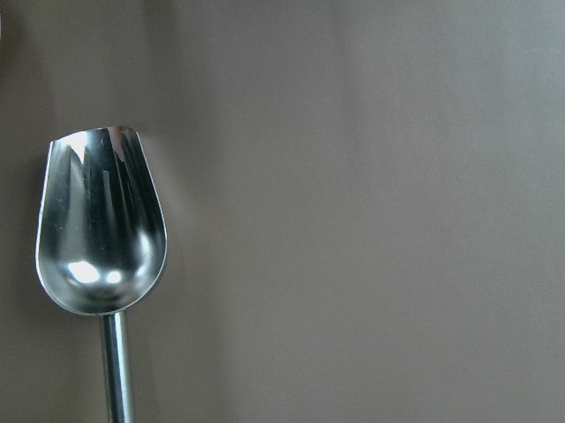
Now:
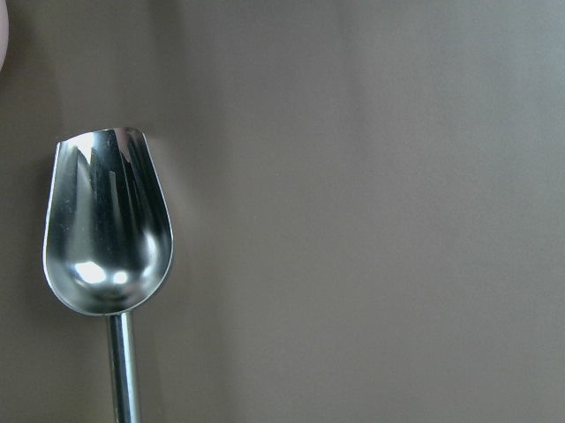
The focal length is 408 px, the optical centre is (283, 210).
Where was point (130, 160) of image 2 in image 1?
[123, 160]
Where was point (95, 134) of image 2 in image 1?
[88, 133]
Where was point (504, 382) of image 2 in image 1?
[498, 381]
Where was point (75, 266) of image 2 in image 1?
[68, 266]
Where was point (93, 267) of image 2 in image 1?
[86, 266]
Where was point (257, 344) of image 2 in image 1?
[251, 343]
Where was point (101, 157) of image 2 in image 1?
[94, 156]
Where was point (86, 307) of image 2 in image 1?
[79, 307]
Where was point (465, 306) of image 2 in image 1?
[459, 305]
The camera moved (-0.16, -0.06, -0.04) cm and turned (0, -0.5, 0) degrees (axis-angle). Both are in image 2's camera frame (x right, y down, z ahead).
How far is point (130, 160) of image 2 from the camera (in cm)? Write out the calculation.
In image 1: (123, 160)
Lens distortion: small
Without the rotation = (123, 160) rotated by (0, 0.5, 0) degrees = (127, 160)
Parallax in x = 127 - 130 = -3 px, too small to triangulate
Estimated depth ≈ 32.6 cm
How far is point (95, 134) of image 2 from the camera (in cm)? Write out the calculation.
In image 1: (88, 133)
Lens distortion: small
Without the rotation = (88, 133) rotated by (0, 0.5, 0) degrees = (92, 133)
Parallax in x = 92 - 95 = -3 px, too small to triangulate
Estimated depth ≈ 32.8 cm
